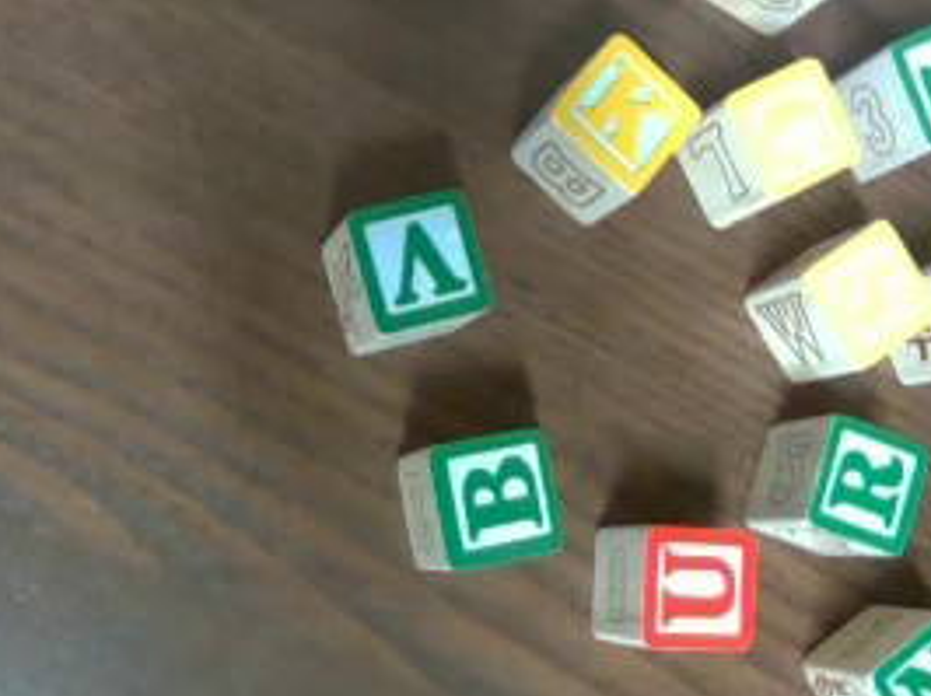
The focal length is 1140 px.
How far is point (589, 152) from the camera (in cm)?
27.9
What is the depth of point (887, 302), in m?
0.29
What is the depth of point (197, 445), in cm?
28.8
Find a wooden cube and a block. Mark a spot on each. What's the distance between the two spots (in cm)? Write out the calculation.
Wooden cube: pixel (771, 148), depth ≈ 28.7 cm
Block: pixel (600, 145), depth ≈ 27.9 cm
Gap in the image plane ≈ 4.6 cm
Depth gap = 28.7 − 27.9 = 0.8 cm
Straight-line distance = √(gap in the image plane² + depth gap²) = √(4.6² + 0.8²) = 4.7 cm
